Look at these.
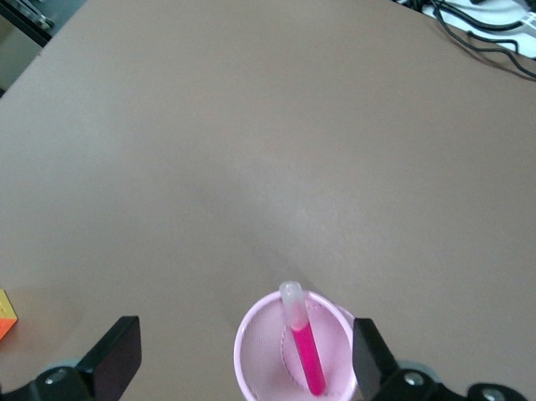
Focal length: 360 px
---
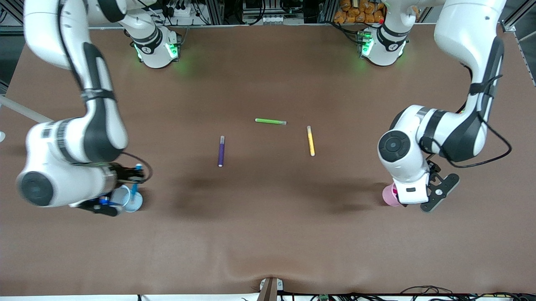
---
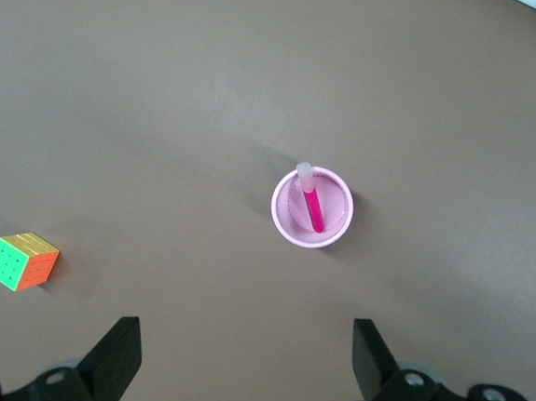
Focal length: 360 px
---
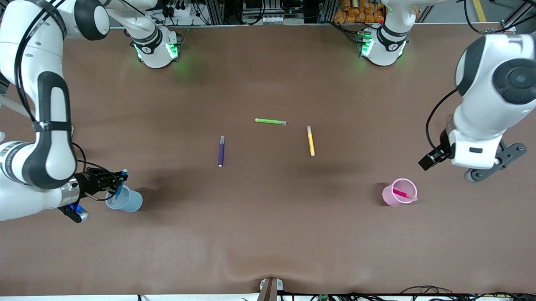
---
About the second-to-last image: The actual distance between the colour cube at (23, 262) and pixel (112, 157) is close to 19 centimeters.
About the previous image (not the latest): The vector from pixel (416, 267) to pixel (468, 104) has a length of 22 centimeters.
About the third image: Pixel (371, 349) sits 12 centimeters from the camera.
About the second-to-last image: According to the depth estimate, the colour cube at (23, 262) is 52 centimeters from the camera.
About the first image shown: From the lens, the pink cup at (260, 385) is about 27 centimeters away.
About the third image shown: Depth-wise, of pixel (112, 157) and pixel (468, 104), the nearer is pixel (468, 104).
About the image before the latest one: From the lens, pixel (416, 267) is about 47 centimeters away.
